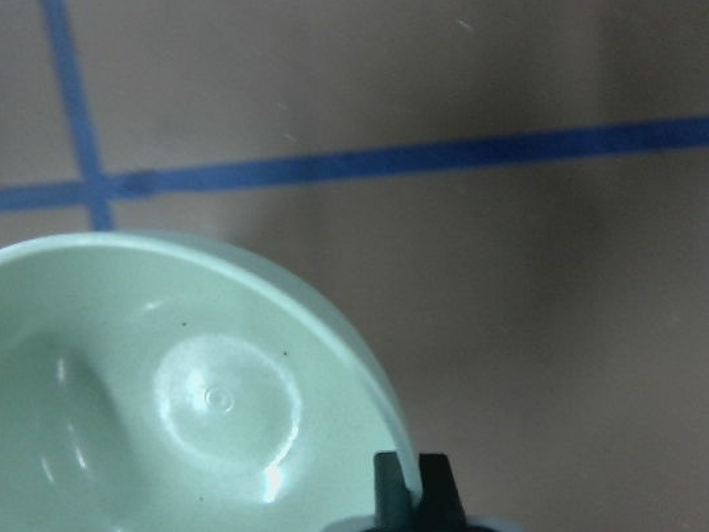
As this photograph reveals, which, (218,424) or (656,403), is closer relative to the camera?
(218,424)

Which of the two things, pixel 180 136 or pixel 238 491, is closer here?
pixel 238 491

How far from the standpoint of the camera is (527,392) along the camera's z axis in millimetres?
232

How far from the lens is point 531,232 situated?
219 millimetres

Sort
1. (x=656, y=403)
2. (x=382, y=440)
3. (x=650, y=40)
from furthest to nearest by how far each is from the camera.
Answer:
(x=656, y=403) → (x=650, y=40) → (x=382, y=440)

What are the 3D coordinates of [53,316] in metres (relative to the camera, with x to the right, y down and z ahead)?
(-0.085, 0.014, 0.175)

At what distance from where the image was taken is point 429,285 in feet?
0.754

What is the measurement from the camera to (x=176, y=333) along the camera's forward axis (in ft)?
0.632

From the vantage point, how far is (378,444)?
171mm

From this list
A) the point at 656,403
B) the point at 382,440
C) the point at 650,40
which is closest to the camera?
the point at 382,440

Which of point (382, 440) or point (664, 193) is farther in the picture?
point (664, 193)

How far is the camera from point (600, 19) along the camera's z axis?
0.201 m

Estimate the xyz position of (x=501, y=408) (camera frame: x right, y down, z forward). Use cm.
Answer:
(5.6, 5.5, 23.5)

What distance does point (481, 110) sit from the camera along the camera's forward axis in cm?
21.3

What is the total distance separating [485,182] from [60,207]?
0.167m

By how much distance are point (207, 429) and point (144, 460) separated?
0.072ft

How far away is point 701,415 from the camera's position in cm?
22.3

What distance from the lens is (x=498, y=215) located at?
0.220 metres

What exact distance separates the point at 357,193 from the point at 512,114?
61 millimetres

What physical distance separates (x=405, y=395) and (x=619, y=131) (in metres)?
0.124

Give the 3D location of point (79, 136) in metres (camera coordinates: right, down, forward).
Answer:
(-0.106, -0.050, 0.240)

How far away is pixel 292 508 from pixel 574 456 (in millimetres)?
111
